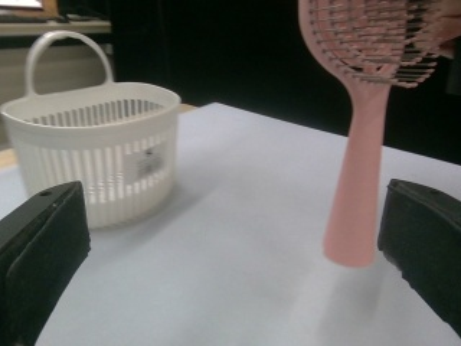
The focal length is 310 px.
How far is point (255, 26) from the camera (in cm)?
103.7
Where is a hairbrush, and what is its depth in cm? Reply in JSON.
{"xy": [357, 179], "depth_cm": 17.4}
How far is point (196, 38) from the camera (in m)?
1.27
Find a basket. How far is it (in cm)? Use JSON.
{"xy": [94, 147], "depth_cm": 23.8}
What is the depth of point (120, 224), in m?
0.29
